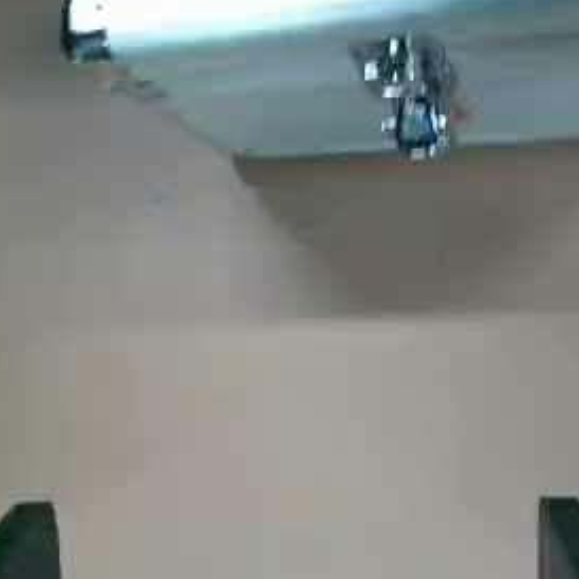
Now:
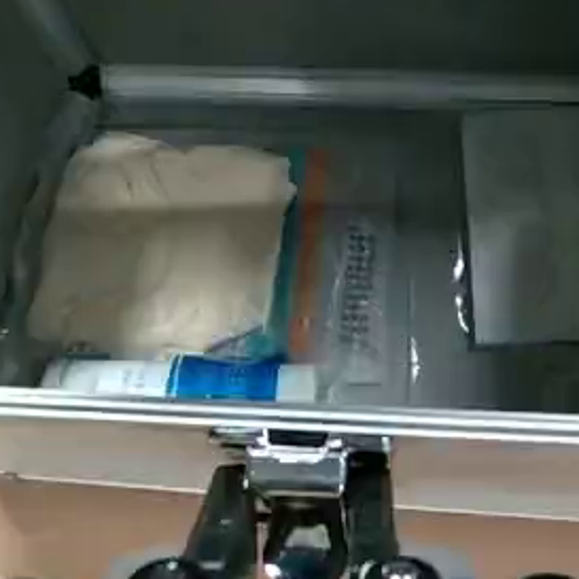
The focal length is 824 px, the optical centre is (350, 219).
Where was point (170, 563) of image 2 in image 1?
on the gripper
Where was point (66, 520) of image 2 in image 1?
[283, 179]
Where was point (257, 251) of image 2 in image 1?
hidden
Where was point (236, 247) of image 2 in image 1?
hidden
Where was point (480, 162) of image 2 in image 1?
out of view
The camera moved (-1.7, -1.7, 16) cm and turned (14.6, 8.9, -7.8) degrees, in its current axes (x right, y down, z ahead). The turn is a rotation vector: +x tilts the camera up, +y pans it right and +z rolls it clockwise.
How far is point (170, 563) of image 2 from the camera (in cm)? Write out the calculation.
Match in image 1: it moves with the camera, so can't triangulate
Estimated depth ≈ 11.6 cm
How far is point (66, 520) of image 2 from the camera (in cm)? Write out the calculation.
Match in image 1: (283, 179)
Lens distortion: small
Without the rotation = (283, 179) rotated by (-14.6, -8.9, 7.8) degrees = (140, 375)
Parallax in y = 375 − 520 = -145 px
Pixels from centre = 375 − 219 = 156 px
Depth = (focal length × move down − pixels from centre × move ahead) ÷ parallax = (824 × (-1.7) − 156 × 16) ÷ (-145) = (-1400.8 − 2496) ÷ (-145) = -3896.8 ÷ (-145) = 26.9 cm
